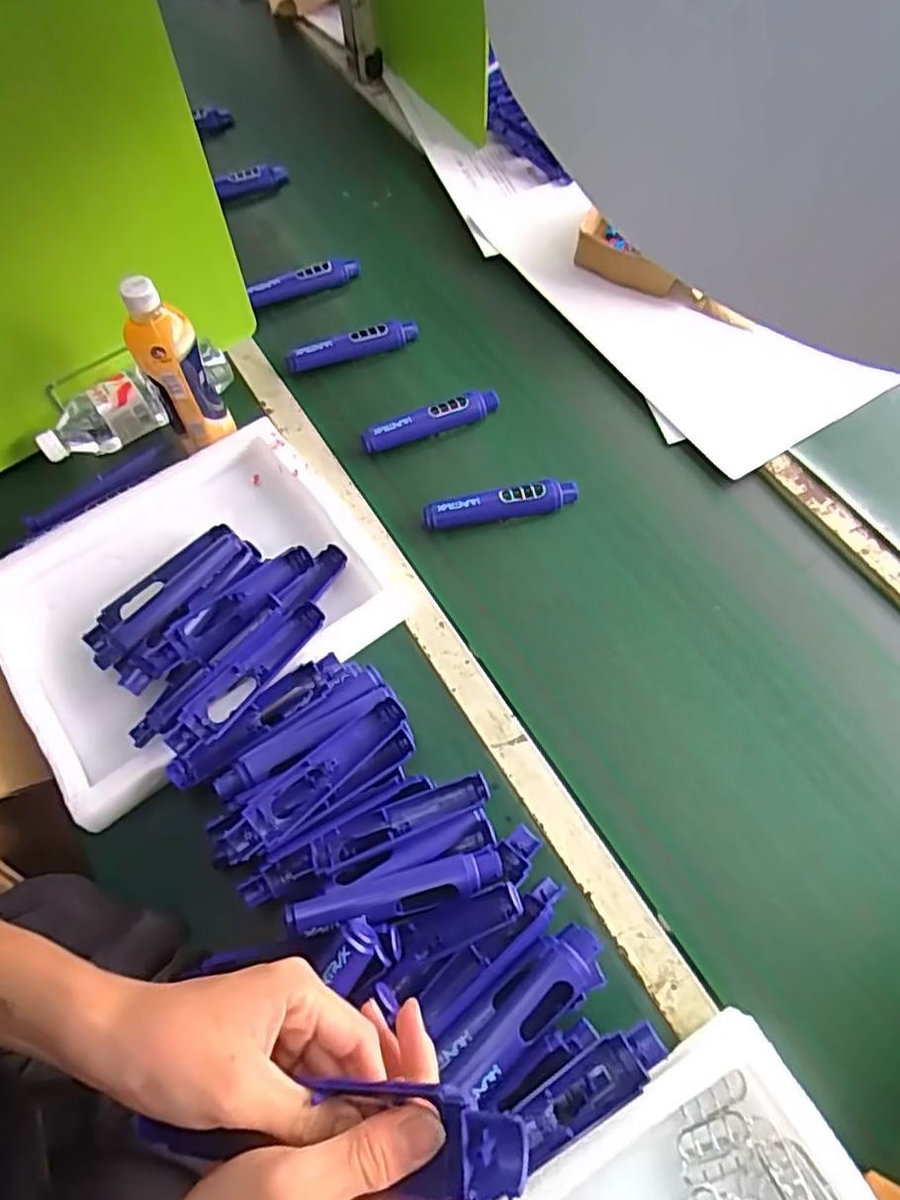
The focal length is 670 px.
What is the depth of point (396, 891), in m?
0.52
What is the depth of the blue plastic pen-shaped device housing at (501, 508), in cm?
73.5
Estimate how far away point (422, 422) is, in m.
0.78
